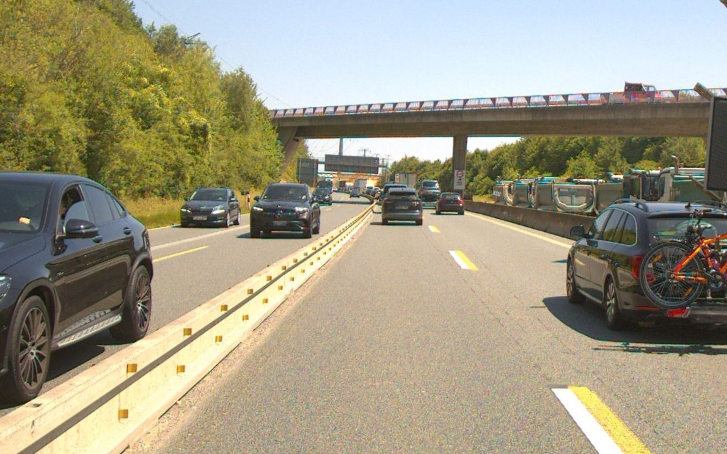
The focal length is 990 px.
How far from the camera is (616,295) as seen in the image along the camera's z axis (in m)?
11.2

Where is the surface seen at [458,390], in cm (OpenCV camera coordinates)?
(74, 121, 767)

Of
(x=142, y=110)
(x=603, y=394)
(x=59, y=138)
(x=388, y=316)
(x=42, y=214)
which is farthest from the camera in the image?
(x=142, y=110)

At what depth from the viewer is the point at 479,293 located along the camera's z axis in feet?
48.9

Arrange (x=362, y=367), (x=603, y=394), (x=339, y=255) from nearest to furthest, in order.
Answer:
(x=603, y=394)
(x=362, y=367)
(x=339, y=255)

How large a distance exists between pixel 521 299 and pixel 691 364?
5166 mm

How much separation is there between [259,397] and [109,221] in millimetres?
3469

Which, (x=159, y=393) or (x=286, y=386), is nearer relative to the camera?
(x=159, y=393)

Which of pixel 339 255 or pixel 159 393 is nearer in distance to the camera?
pixel 159 393

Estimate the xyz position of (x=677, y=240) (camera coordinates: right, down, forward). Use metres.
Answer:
(3.04, 0.13, 9.39)

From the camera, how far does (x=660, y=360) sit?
9.06 meters

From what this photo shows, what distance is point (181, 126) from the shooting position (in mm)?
55483

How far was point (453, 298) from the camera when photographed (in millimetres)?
14155

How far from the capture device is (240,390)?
301 inches

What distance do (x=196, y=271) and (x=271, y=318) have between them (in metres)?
7.10

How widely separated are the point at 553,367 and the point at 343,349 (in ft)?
6.86

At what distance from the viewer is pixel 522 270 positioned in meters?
19.2

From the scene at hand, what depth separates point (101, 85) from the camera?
42848mm

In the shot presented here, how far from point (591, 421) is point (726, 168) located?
17184 millimetres

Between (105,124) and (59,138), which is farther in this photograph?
(105,124)

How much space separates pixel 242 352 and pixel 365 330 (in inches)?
75.6

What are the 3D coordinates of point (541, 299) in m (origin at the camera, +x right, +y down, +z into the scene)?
(2.55, 0.99, 14.08)

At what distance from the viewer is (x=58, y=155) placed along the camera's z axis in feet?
118
